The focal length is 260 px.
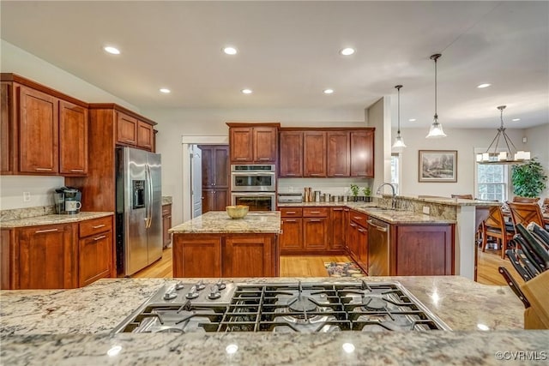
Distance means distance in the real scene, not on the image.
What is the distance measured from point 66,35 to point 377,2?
9.42 ft

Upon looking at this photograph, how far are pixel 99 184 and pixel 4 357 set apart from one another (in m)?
3.41

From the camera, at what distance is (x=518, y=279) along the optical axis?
3.24m

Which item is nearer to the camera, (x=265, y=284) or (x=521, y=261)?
(x=521, y=261)

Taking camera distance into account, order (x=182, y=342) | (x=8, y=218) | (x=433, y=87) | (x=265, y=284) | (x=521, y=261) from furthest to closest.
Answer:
(x=433, y=87), (x=8, y=218), (x=265, y=284), (x=521, y=261), (x=182, y=342)

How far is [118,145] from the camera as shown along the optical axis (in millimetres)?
3449

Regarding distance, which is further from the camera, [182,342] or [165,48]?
[165,48]

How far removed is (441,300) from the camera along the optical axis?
0.87 m

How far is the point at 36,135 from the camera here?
2697mm

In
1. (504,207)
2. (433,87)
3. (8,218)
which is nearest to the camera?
(8,218)

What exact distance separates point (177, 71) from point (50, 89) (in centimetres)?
136

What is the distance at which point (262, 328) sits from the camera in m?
0.72

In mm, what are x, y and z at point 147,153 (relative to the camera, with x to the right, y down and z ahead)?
(-1825, -433, 3822)

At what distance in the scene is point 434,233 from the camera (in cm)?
272

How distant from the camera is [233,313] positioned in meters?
0.75

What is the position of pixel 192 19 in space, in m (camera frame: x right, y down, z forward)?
(-0.71, -1.42, 2.30)

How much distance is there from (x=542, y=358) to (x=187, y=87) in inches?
171

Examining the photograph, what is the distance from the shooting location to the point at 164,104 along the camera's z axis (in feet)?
16.0

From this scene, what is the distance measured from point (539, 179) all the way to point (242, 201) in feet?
23.9

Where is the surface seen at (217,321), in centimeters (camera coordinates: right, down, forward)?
(-17, 40, 77)

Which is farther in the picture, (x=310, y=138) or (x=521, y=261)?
(x=310, y=138)

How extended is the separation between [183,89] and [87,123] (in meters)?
1.40

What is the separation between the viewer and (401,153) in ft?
22.2
